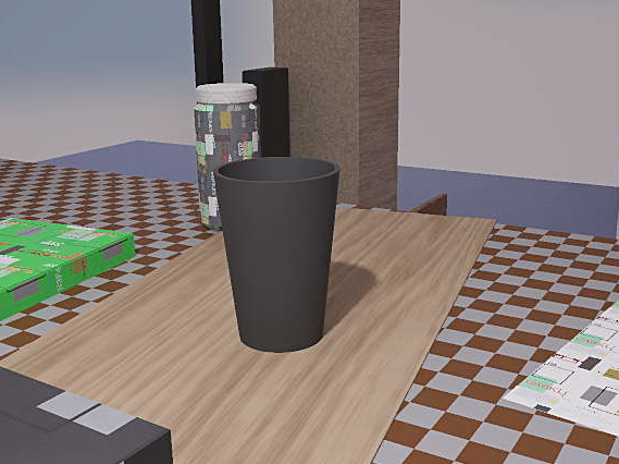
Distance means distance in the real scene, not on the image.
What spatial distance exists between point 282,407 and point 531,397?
0.446 feet

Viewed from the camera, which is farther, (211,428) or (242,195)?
(242,195)

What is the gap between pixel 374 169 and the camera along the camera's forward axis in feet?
8.460

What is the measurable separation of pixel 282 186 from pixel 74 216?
0.436m

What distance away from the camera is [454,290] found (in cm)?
57.1

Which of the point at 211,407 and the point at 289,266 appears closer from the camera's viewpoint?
the point at 211,407

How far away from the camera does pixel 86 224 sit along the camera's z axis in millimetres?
767

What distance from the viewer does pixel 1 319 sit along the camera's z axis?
0.531 meters

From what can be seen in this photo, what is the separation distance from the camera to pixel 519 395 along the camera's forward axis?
41.9cm

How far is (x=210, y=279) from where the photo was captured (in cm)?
60.1

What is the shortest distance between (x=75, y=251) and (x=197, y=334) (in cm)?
17.0

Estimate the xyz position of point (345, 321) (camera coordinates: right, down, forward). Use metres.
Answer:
(0.024, 0.061, 0.516)

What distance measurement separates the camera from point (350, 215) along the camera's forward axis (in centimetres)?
78.0

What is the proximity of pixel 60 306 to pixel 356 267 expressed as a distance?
0.761 feet

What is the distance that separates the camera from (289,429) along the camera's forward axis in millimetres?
386

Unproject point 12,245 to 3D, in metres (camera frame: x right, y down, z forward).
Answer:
(-0.247, 0.011, 0.631)
